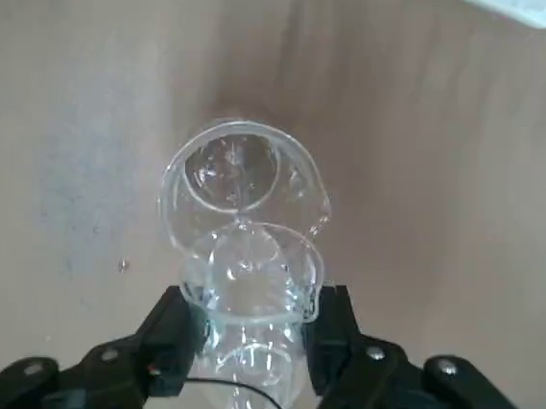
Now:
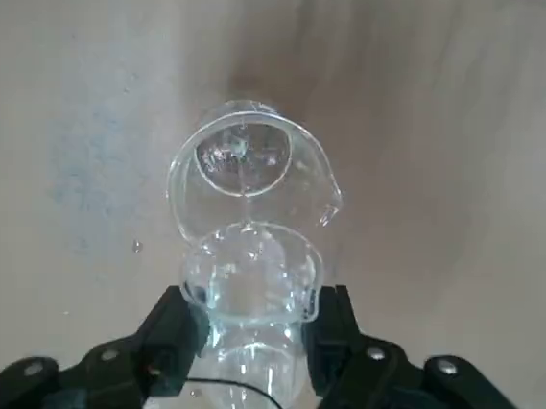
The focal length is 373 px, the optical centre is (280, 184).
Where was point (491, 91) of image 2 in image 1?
[467, 109]
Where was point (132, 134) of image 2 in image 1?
[121, 152]
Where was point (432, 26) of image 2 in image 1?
[409, 48]
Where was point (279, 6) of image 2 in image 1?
[265, 28]
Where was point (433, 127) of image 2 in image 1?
[413, 143]
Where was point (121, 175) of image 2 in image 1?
[108, 192]
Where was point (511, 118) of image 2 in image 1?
[486, 134]
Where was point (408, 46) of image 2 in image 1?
[387, 66]
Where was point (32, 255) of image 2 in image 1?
[13, 277]
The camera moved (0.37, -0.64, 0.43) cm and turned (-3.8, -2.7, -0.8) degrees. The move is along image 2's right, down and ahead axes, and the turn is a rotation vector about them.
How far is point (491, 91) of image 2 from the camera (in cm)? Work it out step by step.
Same point in image 1: (467, 109)
Lens distortion: small
Corrected for the turn = (467, 109) rotated by (3.8, 2.7, 0.8) degrees = (494, 83)
Parallax in y = 83 - 91 = -8 px, too small to triangulate
Depth ≈ 27.6 cm
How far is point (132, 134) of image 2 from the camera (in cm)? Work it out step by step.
Same point in image 1: (121, 152)
Lens distortion: small
Corrected for the turn = (121, 152) rotated by (3.8, 2.7, 0.8) degrees = (141, 126)
Parallax in x = 141 - 132 = 9 px, too small to triangulate
Depth ≈ 25.0 cm
